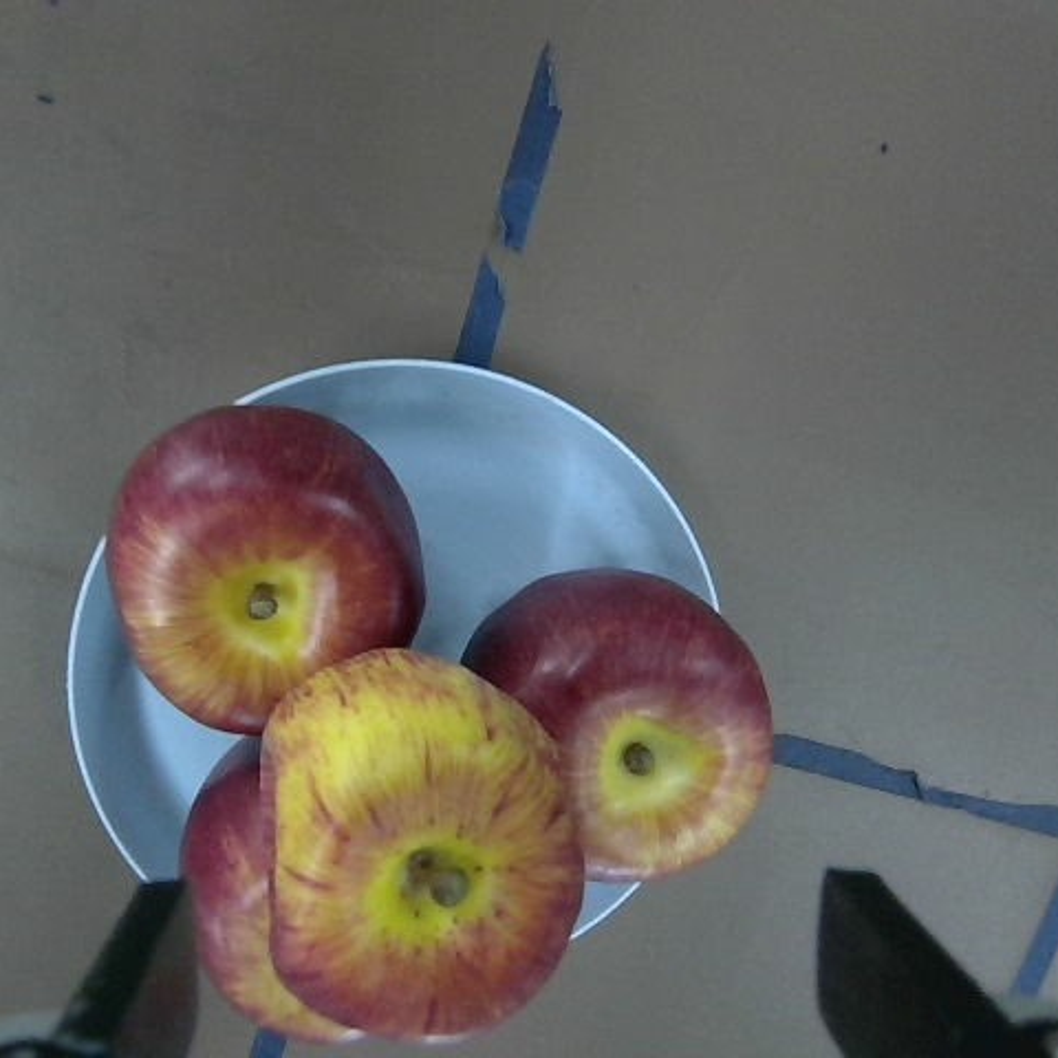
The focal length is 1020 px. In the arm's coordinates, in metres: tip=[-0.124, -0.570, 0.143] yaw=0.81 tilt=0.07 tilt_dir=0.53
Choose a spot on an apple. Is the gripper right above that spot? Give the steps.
Apple: at (649, 693)
Spot straight below the gripper: (487, 850)
Error right in the picture ≈ 0.044 m
Error up in the picture ≈ 0.010 m
Picture right, in the arm's axes = (cos(yaw), sin(yaw)) = (cos(0.81), sin(0.81)) = (0.689, 0.724)
Picture up, in the arm's axes = (-sin(yaw), cos(yaw)) = (-0.724, 0.689)
Move = error right · picture right + error up · picture up = 0.044 · (0.689, 0.724) + 0.010 · (-0.724, 0.689) = (0.023, 0.039) m
New position = tip + move = (-0.124, -0.570) + (0.023, 0.039) = (-0.101, -0.531) m
Distance to move = √(0.023² + 0.039²) = 0.045 m
Lined up (within 0.02 m)? 0.045 ≥ 0.02, so no
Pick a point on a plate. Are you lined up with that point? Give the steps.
Plate: at (521, 486)
Spot straight below the gripper: (487, 850)
Error right in the picture ≈ 0.025 m
Error up in the picture ≈ 0.053 m
Picture right, in the arm's axes = (cos(yaw), sin(yaw)) = (cos(0.81), sin(0.81)) = (0.689, 0.724)
Picture up, in the arm's axes = (-sin(yaw), cos(yaw)) = (-0.724, 0.689)
Move = error right · picture right + error up · picture up = 0.025 · (0.689, 0.724) + 0.053 · (-0.724, 0.689) = (-0.021, 0.055) m
New position = tip + move = (-0.124, -0.570) + (-0.021, 0.055) = (-0.145, -0.515) m
Distance to move = √((-0.021)² + 0.055²) = 0.059 m
Lined up (within 0.02 m)? 0.059 ≥ 0.02, so no
